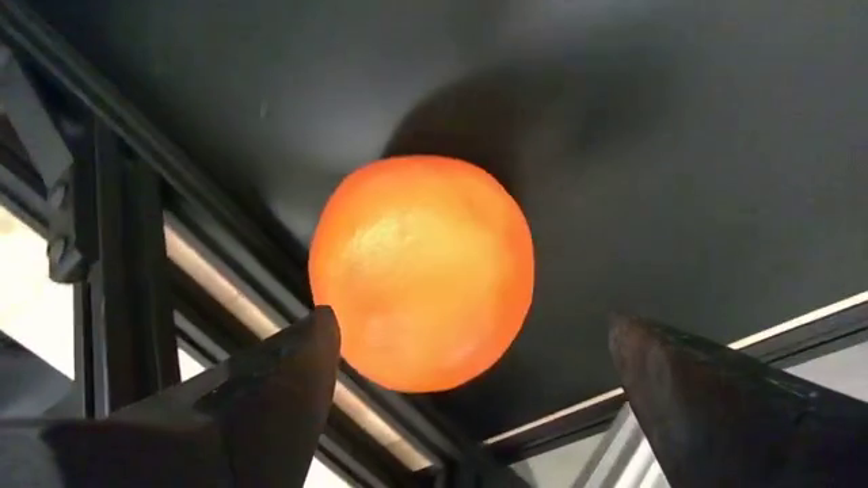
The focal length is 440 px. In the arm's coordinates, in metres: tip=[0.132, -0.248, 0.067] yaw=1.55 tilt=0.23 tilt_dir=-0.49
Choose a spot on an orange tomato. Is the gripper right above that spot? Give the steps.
Orange tomato: pixel (423, 273)
Where the gripper would land: (479, 296)
Offset right in the image ≈ -0.014 m
Offset up in the image ≈ 0.007 m
Image right, in the arm's axes = (cos(yaw), sin(yaw)) = (cos(1.55), sin(1.55)) = (0.021, 1.000)
Image up, in the arm's axes = (-sin(yaw), cos(yaw)) = (-1.000, 0.021)
Move = offset right × image right + offset up × image up = -0.014 × (0.021, 1.000) + 0.007 × (-1.000, 0.021) = (-0.007, -0.014) m
New position = tip + move = (0.132, -0.248) + (-0.007, -0.014) = (0.125, -0.262) m
Distance to move = √((-0.007)² + (-0.014)²) = 0.016 m
Lined up (within 0.02 m)? 0.016 < 0.02, so yes
